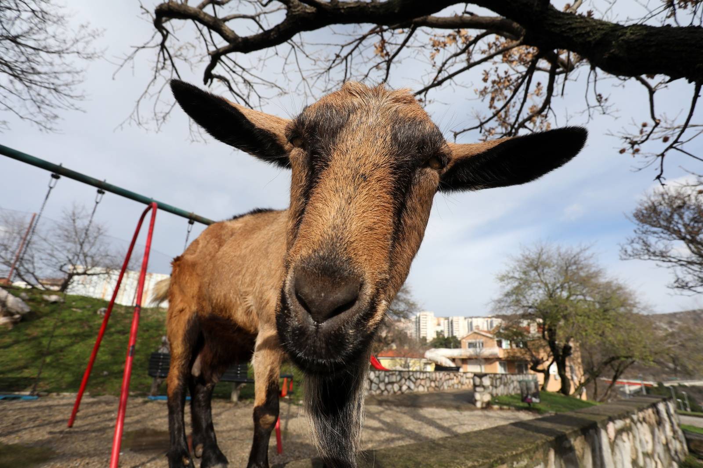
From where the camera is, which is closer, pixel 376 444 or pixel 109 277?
pixel 376 444

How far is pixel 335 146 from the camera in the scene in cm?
170

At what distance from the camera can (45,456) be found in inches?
161

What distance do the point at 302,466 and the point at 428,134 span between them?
2241mm

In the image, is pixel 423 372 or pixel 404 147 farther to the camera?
pixel 423 372

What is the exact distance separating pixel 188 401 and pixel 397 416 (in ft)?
20.4

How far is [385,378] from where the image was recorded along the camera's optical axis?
15.3m

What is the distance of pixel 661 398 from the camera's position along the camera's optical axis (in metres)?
8.82

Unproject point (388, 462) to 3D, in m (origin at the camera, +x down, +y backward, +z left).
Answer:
(1.57, -2.25, -0.25)

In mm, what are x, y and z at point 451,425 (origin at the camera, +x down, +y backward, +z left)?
(5606, -9609, -2916)

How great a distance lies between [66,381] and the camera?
854cm

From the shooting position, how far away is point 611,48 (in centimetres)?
318

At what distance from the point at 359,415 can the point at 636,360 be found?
99.2ft

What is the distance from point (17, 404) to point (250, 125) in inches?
335

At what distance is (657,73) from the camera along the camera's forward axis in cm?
302

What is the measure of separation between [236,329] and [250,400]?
788 cm

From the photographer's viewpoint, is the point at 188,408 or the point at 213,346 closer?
the point at 213,346

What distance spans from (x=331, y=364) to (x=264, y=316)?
1613 millimetres

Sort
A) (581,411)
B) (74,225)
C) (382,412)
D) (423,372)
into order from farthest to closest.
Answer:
(423,372), (74,225), (382,412), (581,411)

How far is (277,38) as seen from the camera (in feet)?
16.3

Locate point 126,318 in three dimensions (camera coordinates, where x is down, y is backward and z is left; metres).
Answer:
(3.36, -12.96, 8.90)

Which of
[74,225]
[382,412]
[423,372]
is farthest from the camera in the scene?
[423,372]

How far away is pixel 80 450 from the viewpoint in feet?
14.8
